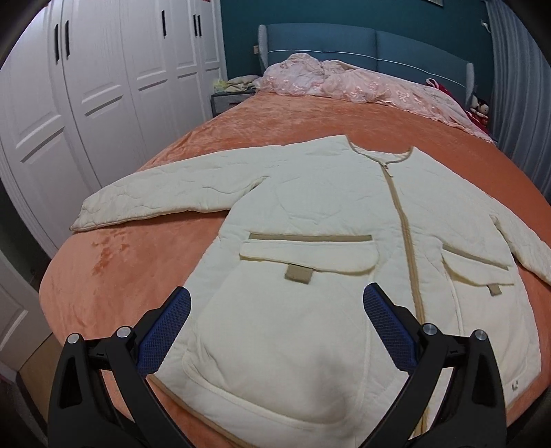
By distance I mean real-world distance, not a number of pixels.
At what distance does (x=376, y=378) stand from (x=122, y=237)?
15.19 inches

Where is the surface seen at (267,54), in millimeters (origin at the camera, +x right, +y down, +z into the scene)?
(-66, -1428, 1365)

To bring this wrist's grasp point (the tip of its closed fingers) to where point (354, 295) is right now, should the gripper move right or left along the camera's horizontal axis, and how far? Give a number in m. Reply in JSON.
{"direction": "right", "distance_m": 0.074}

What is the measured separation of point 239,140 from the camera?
1.847 ft

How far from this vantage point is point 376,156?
1.395 ft

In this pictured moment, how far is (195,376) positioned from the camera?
0.133m

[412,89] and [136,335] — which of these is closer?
[136,335]

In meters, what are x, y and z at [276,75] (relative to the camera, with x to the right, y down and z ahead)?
(0.010, -1.011, 1.196)

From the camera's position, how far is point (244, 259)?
0.755ft

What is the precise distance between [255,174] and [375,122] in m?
0.647

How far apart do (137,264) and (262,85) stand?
57.38 inches

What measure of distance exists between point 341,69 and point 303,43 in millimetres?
456

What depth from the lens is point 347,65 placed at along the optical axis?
3.667 feet

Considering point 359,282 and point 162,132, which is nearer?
point 359,282

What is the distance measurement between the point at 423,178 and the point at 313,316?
35.1 cm

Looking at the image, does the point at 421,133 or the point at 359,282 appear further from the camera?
the point at 421,133

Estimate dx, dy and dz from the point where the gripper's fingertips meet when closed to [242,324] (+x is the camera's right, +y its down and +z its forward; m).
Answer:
(-0.026, 0.048, 0.029)

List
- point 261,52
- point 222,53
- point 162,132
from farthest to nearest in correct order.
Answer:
point 222,53
point 261,52
point 162,132

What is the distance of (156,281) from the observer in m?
0.233

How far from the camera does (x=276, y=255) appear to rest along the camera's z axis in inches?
8.94

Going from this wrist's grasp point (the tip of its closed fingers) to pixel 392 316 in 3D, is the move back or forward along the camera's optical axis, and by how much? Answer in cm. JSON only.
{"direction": "back", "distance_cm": 5.7}

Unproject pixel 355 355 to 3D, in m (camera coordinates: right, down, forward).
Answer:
(0.063, 0.103, 0.134)

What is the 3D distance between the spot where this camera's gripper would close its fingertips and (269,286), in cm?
6.7

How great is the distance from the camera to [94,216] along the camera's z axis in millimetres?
313

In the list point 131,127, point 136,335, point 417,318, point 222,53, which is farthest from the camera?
point 222,53

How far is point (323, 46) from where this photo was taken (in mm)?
1208

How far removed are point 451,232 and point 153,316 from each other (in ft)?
1.152
